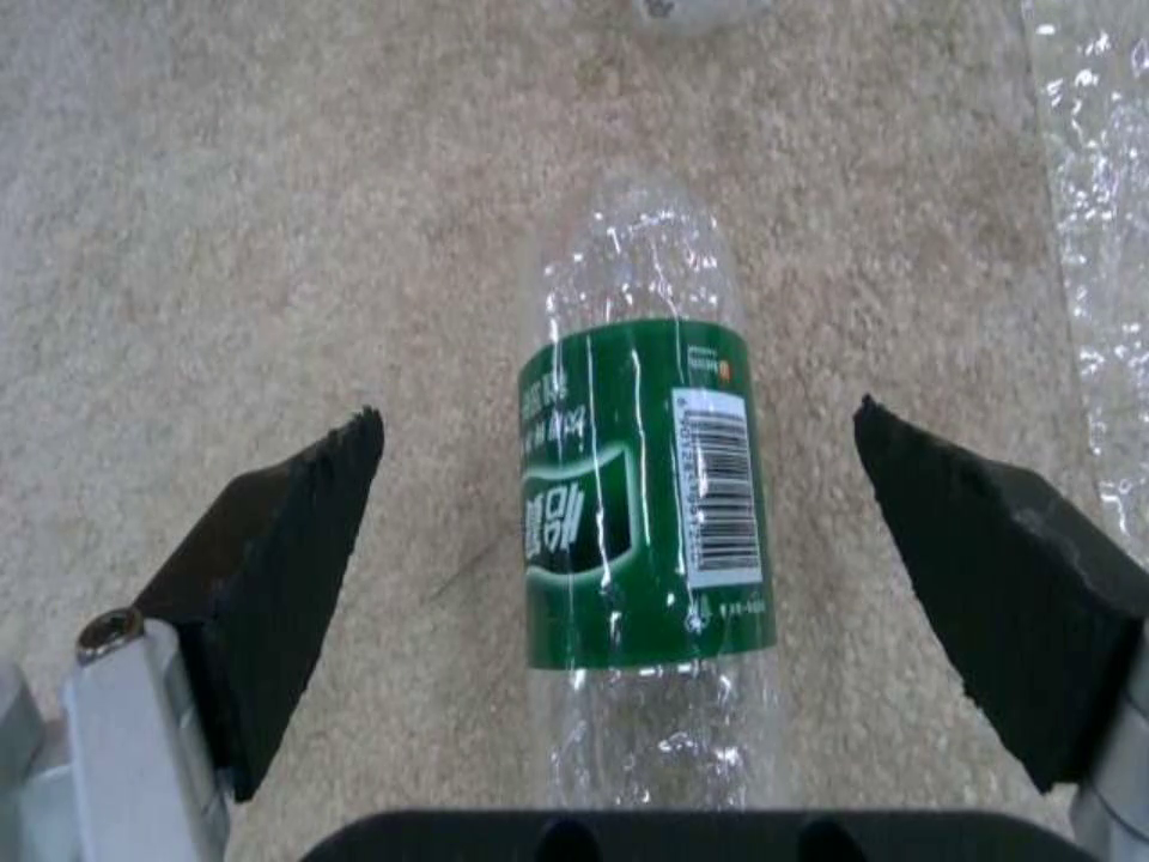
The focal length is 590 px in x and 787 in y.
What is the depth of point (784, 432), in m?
0.176
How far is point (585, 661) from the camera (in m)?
0.119
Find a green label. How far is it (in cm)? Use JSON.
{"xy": [644, 504], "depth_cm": 11.9}
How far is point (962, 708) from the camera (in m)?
0.148
